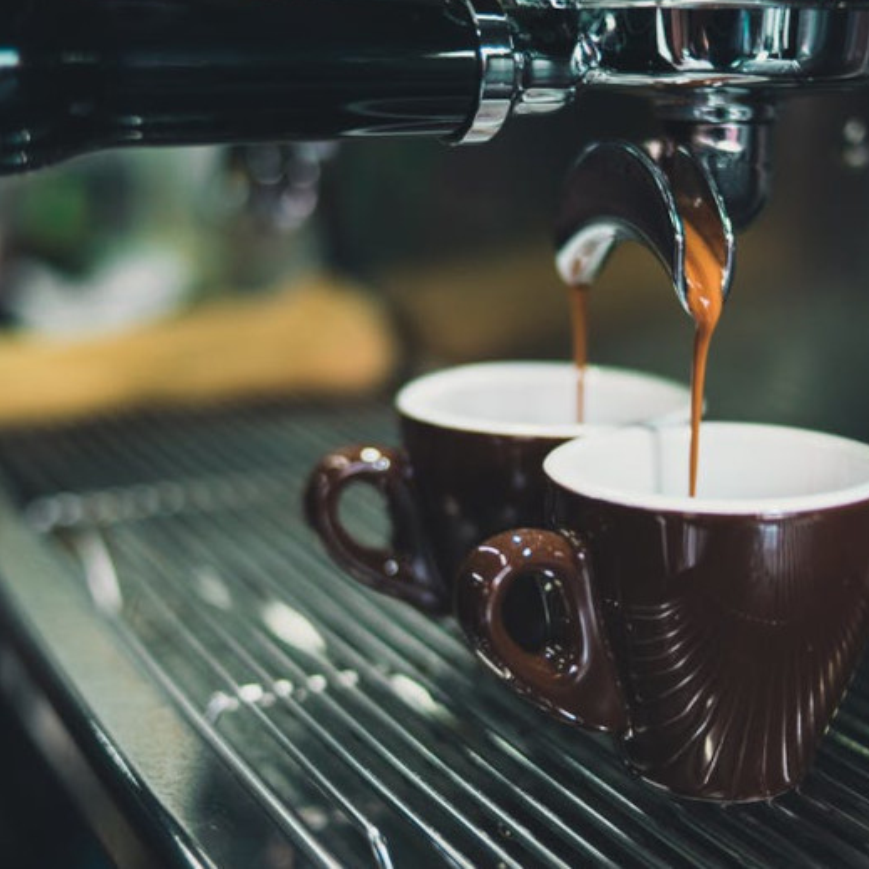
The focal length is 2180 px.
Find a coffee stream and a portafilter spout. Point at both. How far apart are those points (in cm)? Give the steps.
Coffee stream: at (705, 325), depth ≈ 40.9 cm
Portafilter spout: at (663, 196), depth ≈ 41.0 cm
Difference in the image plane ≈ 2.6 cm
Depth difference = 41.0 - 40.9 = 0.1 cm
Distance = √(difference in the image plane² + depth difference²) = √(2.6² + 0.1²) = 2.6 cm
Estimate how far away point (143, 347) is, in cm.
72.5
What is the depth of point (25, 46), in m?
0.360
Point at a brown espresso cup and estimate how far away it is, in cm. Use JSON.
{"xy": [697, 596], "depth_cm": 39.2}
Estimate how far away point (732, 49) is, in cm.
39.9
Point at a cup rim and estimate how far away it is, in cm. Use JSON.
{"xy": [730, 504], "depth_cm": 38.8}
